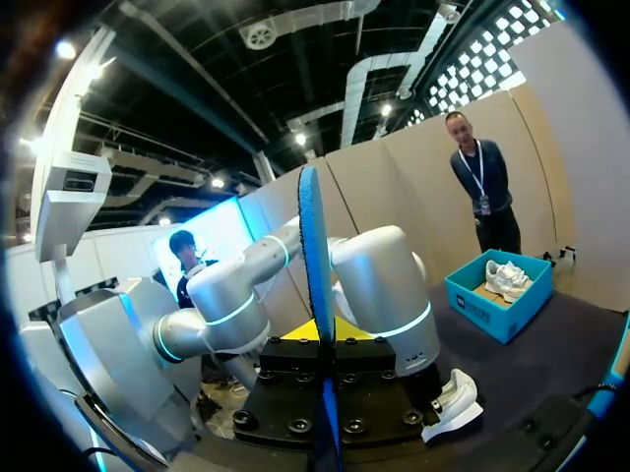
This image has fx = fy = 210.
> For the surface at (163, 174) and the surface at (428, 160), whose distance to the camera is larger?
the surface at (163, 174)
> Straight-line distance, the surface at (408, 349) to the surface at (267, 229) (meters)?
2.01 metres
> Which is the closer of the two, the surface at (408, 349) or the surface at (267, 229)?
the surface at (408, 349)
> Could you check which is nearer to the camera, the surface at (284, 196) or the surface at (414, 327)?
the surface at (414, 327)
